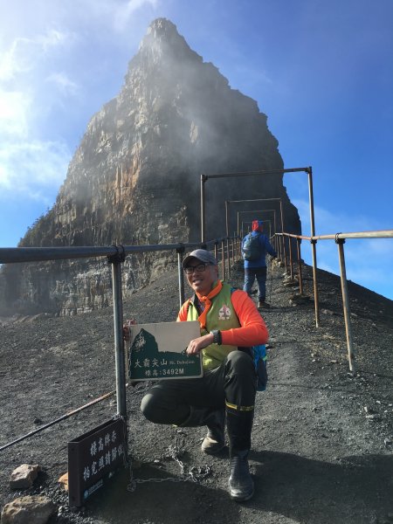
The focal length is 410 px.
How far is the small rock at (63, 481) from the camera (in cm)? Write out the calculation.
Endpoints: (66, 472), (66, 491)
Real span ≈ 10.9 cm
Span in pixels = 491 − 472 = 19 px
Depth = focal length × real span ÷ span in pixels = 410 × 10.9 ÷ 19 = 235.2 cm
